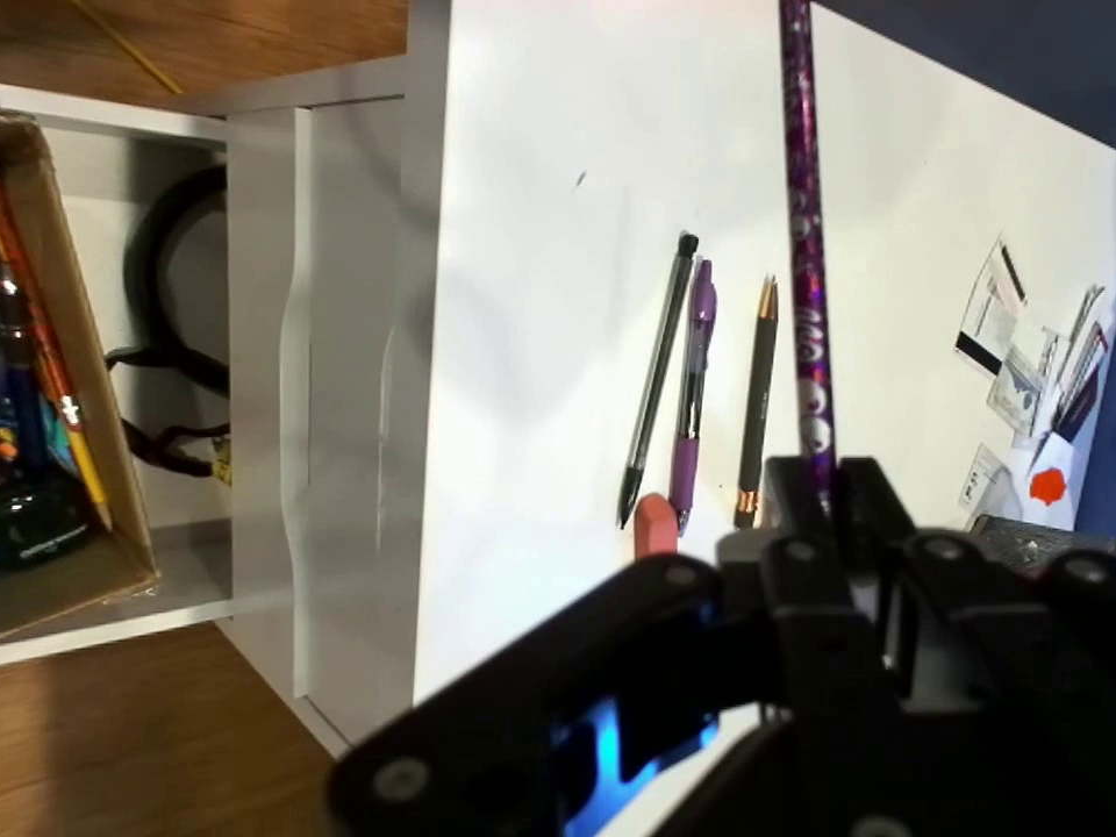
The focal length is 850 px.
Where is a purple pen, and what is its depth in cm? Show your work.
Location: (705, 300)
Endpoints: (678, 525), (708, 261)
Apparent size = sqrt((708 - 678)^2 + (525 - 261)^2) = 266 px
Real size ≈ 13.6 cm
Distance = focal length * real size / apparent size = 850 * 13.6 / 266 = 43.5 cm
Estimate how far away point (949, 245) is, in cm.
58.8
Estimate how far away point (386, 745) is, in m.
0.089
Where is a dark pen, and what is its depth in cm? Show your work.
Location: (689, 240)
Endpoints: (619, 526), (690, 233)
Apparent size = sqrt((690 - 619)^2 + (526 - 233)^2) = 301 px
Real size ≈ 14.6 cm
Distance = focal length * real size / apparent size = 850 * 14.6 / 301 = 41.2 cm
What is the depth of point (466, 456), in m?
0.352
